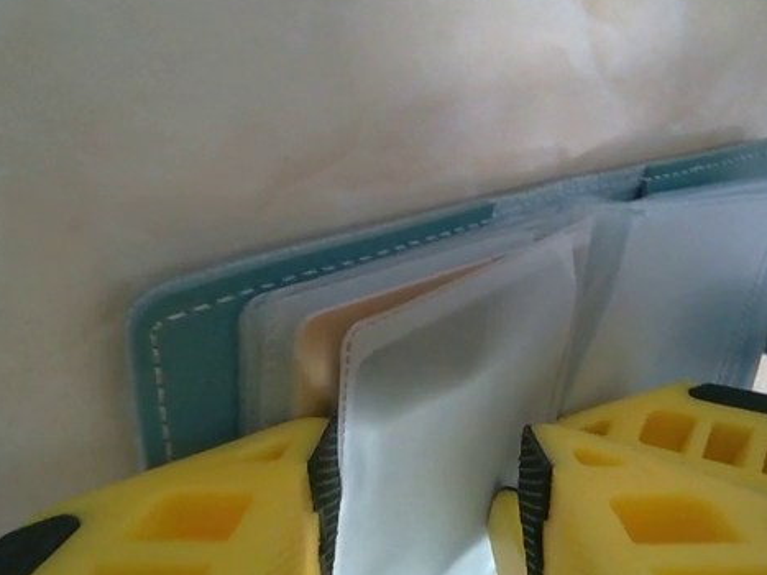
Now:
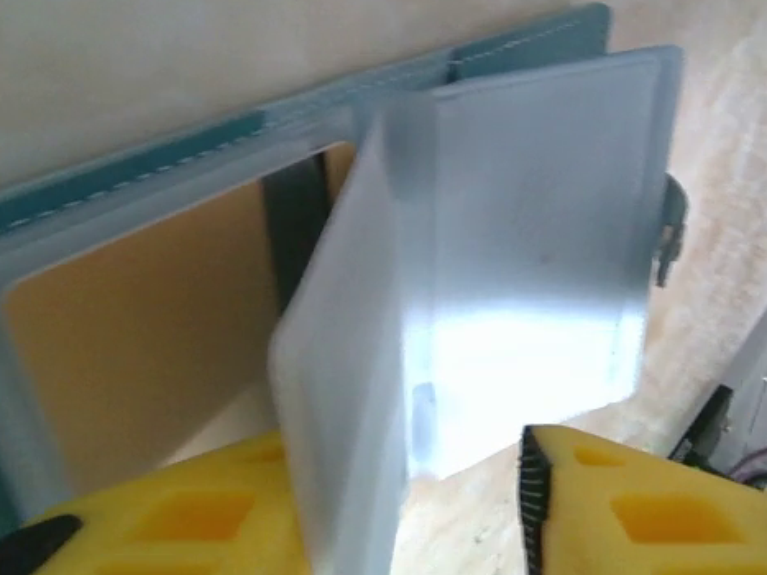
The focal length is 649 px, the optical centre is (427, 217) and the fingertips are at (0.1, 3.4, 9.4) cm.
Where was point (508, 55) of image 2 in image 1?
[691, 177]
